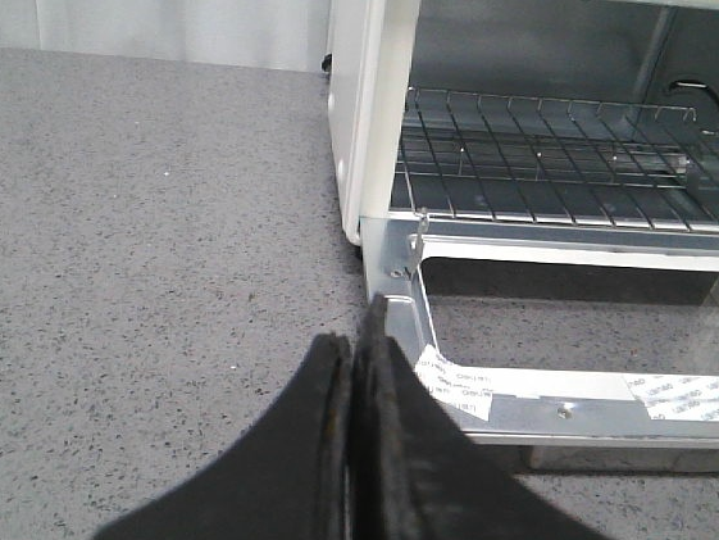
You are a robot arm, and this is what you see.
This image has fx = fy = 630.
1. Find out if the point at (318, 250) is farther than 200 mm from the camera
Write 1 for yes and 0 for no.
1
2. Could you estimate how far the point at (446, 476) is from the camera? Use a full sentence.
The z-distance from the camera to the point at (446, 476) is 7.3 cm.
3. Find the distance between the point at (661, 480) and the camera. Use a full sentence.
From where the picture was taken, the point at (661, 480) is about 30.0 cm away.
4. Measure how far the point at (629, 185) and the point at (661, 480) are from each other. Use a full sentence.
The vector from the point at (629, 185) to the point at (661, 480) has a length of 25.3 cm.
